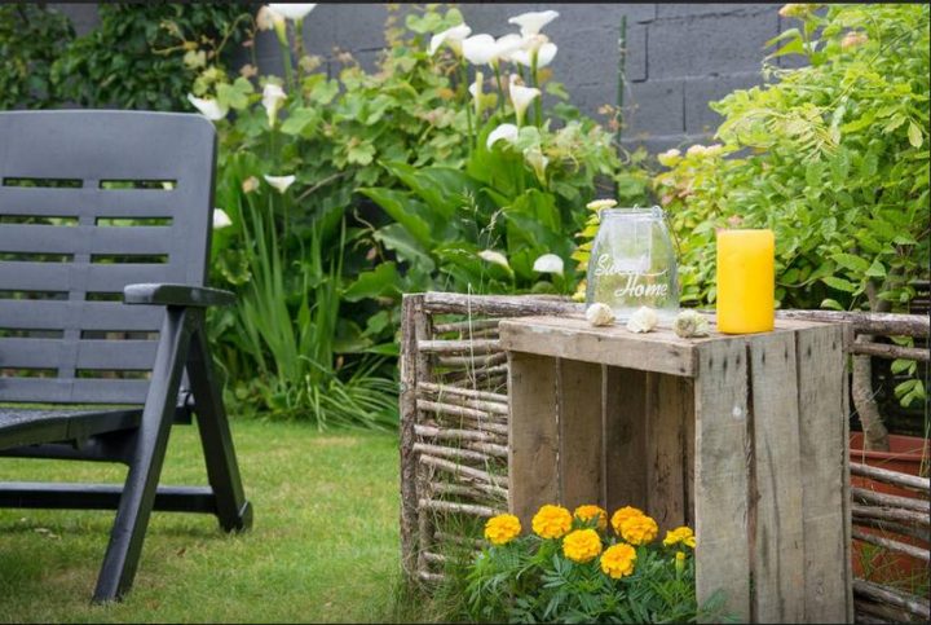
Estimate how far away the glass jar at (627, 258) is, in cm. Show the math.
Opposite edges: (623, 207), (623, 323)
Real size ≈ 19.5 cm
Size in the image = 323 - 207 = 116 px
Focal length ≈ 2190 px
Depth = focal length · real size / size in the image = 2190 · 19.5 / 116 = 368.1 cm
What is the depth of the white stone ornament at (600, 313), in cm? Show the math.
Opposite edges: (585, 316), (614, 316)
Real size ≈ 4.7 cm
Size in the image = 614 - 585 = 29 px
Depth = focal length · real size / size in the image = 2190 · 4.7 / 29 = 354.9 cm
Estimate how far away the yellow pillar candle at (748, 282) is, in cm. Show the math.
Opposite edges: (745, 229), (745, 334)
Real size ≈ 16.1 cm
Size in the image = 334 - 229 = 105 px
Depth = focal length · real size / size in the image = 2190 · 16.1 / 105 = 335.8 cm
